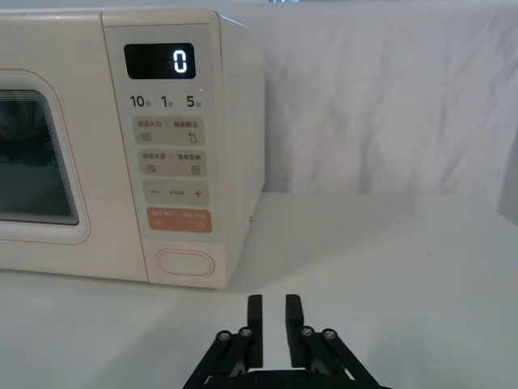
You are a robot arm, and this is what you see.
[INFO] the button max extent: 5.7 cm.
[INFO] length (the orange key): 5.8 cm.
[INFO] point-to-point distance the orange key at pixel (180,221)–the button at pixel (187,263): 4.8 cm.
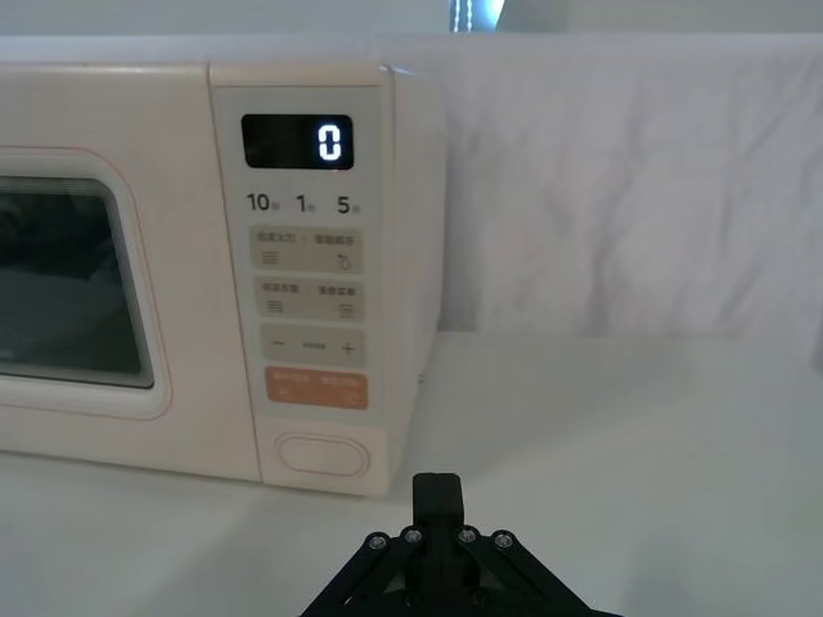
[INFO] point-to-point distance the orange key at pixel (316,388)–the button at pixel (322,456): 5.0 cm.
